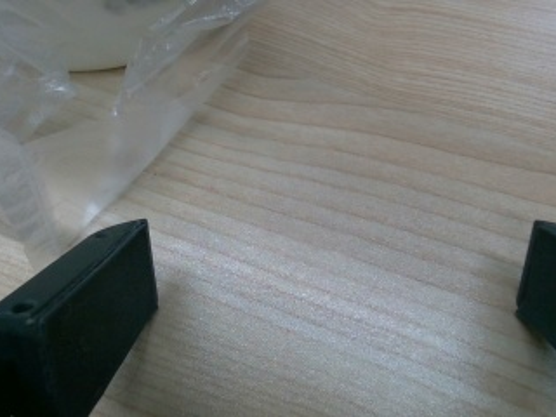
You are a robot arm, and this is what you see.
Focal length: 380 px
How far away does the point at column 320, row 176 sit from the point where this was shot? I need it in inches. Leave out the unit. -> 4.5
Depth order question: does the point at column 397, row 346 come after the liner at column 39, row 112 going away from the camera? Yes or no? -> No.
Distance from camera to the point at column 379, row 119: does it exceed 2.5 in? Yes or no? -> Yes.
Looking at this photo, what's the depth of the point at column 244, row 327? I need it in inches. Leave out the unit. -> 3.8
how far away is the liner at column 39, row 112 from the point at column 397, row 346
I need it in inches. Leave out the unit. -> 5.2
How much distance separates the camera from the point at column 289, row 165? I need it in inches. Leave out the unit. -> 4.6
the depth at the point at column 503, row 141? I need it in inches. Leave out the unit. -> 4.5
